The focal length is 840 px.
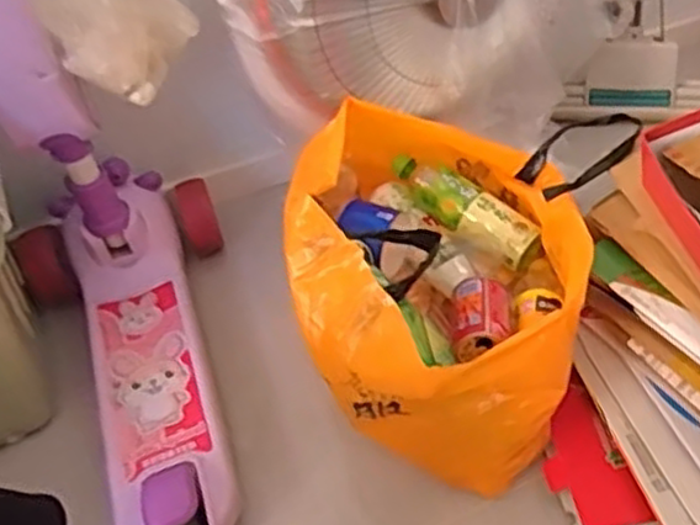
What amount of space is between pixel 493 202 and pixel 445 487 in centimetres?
32.2

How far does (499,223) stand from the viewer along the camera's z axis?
0.949m

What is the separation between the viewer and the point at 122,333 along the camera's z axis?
41.45 inches

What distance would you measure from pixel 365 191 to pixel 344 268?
20.8 cm

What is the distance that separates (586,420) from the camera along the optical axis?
91.0 centimetres

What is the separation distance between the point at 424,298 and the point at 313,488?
0.785 ft

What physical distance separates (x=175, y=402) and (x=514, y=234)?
41.1cm

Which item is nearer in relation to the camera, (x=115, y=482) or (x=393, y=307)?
(x=393, y=307)

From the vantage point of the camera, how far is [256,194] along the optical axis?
1274 millimetres

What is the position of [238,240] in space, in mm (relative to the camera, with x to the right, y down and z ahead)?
(-156, -35, 1291)

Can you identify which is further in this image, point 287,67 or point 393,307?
point 287,67

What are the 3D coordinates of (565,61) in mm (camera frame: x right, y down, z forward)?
(310, -292, 1162)

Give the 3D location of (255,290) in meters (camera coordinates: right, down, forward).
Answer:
(-0.131, 0.038, 1.298)

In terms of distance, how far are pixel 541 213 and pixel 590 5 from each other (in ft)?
1.091

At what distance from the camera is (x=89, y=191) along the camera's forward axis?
1.037 metres

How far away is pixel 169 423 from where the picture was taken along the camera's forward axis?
0.954 m

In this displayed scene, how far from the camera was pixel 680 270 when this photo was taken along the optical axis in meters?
0.804

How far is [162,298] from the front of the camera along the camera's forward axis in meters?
1.075

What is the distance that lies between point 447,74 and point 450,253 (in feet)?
0.700

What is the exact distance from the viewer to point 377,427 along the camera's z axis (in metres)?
0.897
